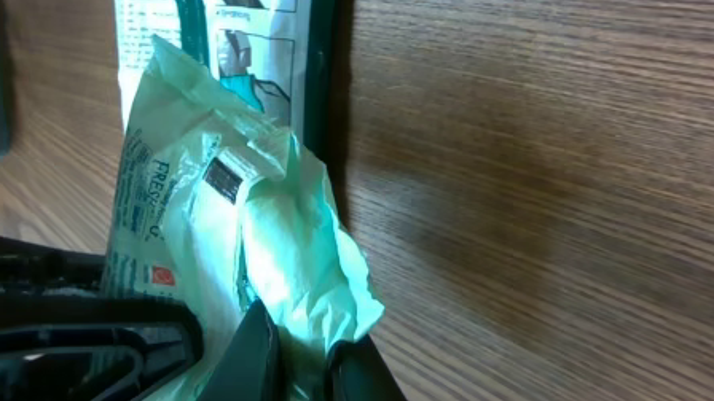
How far apart are the fingertips and the pale green packet, in millimetres? Tell me briefly.
approx 22 mm
